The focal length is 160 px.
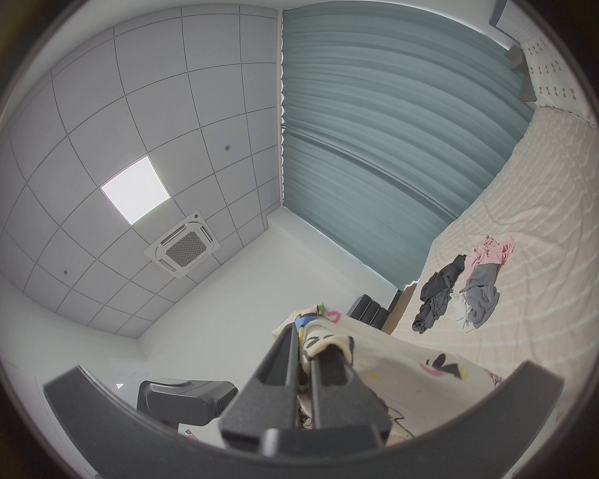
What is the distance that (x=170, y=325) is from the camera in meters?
2.294

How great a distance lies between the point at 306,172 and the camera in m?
2.414

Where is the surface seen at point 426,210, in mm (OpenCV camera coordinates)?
(1376, -310, 1453)

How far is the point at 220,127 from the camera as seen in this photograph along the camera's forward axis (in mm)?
1520

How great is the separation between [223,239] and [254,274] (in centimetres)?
86.4

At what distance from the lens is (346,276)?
2661 millimetres

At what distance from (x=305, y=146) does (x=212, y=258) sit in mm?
2428

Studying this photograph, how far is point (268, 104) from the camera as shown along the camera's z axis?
1755 mm

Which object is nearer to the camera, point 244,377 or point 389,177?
point 389,177

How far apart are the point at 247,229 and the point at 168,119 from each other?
2265 mm

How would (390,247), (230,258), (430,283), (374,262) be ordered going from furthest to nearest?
(230,258)
(374,262)
(390,247)
(430,283)

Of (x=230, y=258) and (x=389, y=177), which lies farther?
(x=230, y=258)

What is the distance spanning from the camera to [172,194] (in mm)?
1557

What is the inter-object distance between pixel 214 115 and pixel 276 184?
5.529 ft

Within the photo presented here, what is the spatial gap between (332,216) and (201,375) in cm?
349.4

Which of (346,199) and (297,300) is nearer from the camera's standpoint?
(346,199)

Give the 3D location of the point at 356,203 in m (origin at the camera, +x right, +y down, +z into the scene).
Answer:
(0.784, -0.494, 2.129)

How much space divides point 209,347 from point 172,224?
2054 millimetres

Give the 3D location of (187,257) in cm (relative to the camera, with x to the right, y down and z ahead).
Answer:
(-175.6, 27.7, 221.1)

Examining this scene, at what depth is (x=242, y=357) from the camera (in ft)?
7.047

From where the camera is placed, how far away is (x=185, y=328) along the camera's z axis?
7.565 feet

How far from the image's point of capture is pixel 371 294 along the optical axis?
8.180ft

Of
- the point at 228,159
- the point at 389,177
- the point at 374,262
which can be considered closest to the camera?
the point at 389,177
